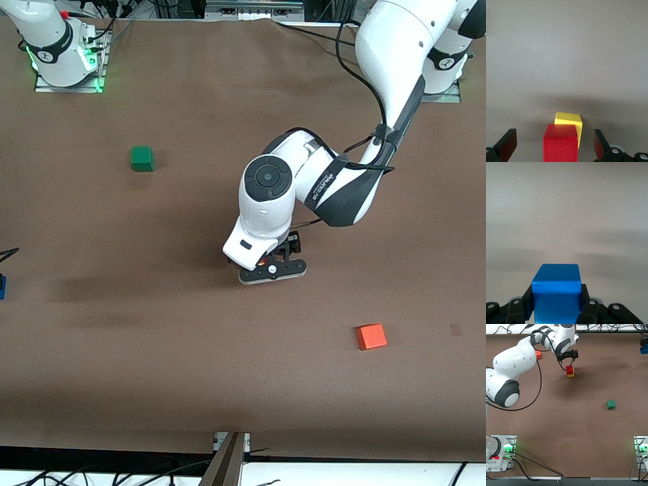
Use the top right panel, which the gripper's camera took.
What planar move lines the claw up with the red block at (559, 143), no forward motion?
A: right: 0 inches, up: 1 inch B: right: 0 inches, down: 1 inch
B
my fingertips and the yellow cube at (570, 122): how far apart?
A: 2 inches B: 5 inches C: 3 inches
C
